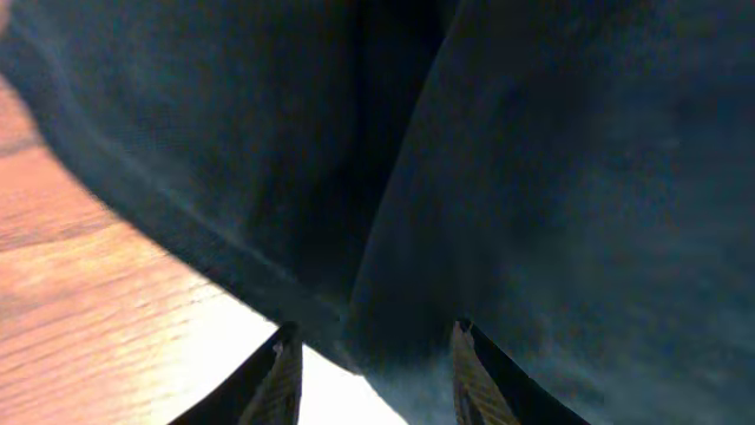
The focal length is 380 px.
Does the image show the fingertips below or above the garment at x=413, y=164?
In the image, the fingertips are below the garment at x=413, y=164.

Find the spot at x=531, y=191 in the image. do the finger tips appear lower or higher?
In the image, the finger tips appear lower than the spot at x=531, y=191.

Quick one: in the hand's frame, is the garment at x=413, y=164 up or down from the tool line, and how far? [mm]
Go 35 mm up.

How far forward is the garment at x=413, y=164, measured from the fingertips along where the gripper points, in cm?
Approximately 4.0 cm.

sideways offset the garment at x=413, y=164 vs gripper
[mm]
12 mm right or so.

